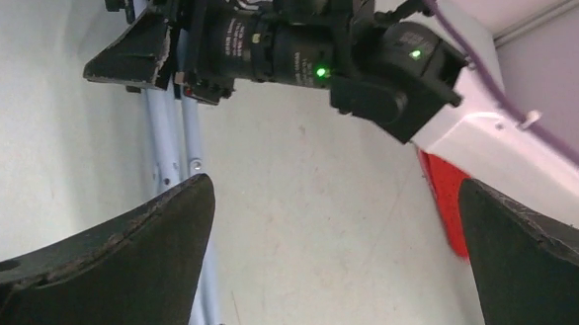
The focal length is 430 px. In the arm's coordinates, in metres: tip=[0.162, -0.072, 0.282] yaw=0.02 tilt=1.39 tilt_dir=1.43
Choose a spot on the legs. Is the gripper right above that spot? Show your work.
Legs: pixel (170, 148)
Spot straight below the gripper: (112, 277)
Gap right in the picture ~ 0.004 m
Gap up in the picture ~ 0.089 m
Picture right, in the arm's axes = (cos(yaw), sin(yaw)) = (cos(0.02), sin(0.02)) = (1.000, 0.020)
Picture up, in the arm's axes = (-sin(yaw), cos(yaw)) = (-0.020, 1.000)
Move = gap right * picture right + gap up * picture up = 0.004 * (1.000, 0.020) + 0.089 * (-0.020, 1.000) = (0.002, 0.089) m
New position = tip + move = (0.162, -0.072) + (0.002, 0.089) = (0.164, 0.017) m
Distance to move = sqrt(0.002**2 + 0.089**2) = 0.089 m
Lined up (within 0.02 m)? 0.089 >= 0.02, so no
